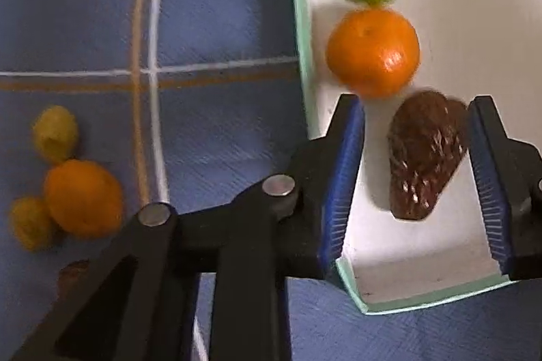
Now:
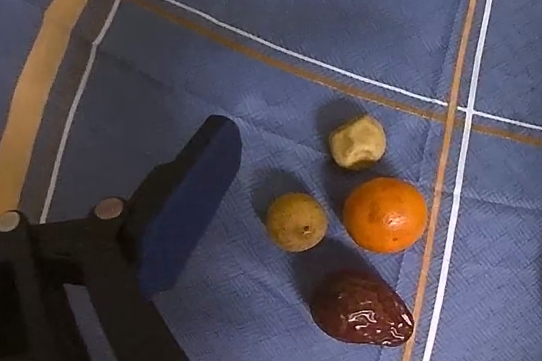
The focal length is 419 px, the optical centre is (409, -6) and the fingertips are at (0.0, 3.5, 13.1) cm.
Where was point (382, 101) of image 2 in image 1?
[72, 89]
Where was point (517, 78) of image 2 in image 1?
[200, 18]
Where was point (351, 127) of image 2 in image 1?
[37, 122]
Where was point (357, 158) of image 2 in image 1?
[47, 149]
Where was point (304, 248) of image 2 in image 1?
[40, 246]
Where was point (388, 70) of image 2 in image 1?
[74, 57]
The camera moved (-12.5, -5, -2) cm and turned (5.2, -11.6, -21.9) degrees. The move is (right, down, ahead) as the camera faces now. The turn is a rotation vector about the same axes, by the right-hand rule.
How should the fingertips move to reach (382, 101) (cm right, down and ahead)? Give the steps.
Same point in image 1: (72, 89)
Lens distortion: too large to triangulate
Estimated depth ≈ 20.2 cm
Right of the camera = (x - centre x) · depth / focal length = (382 - 409) · 20.2 / 419 = -1.3 cm
Down from the camera = (y - centre y) · depth / focal length = (101 - (-6)) · 20.2 / 419 = 5.2 cm
From the fingertips = (right, down, depth) - fingertips = (-1.3, 5.2, 20.2) - (0.0, 3.5, 13.1) = (-1.3, 1.7, 7.1) cm
Between the fingers? no
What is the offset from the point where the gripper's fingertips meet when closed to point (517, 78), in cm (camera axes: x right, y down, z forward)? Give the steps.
Same point in image 1: (200, 18)
Lens distortion: too large to triangulate
Estimated depth ≈ 22.4 cm
Right of the camera ≈ 6.0 cm
Down from the camera ≈ 4.6 cm
From the fingertips = (right, down, depth) - fingertips = (6.0, 4.6, 22.4) - (0.0, 3.5, 13.1) = (6.0, 1.1, 9.3) cm
Between the fingers? no
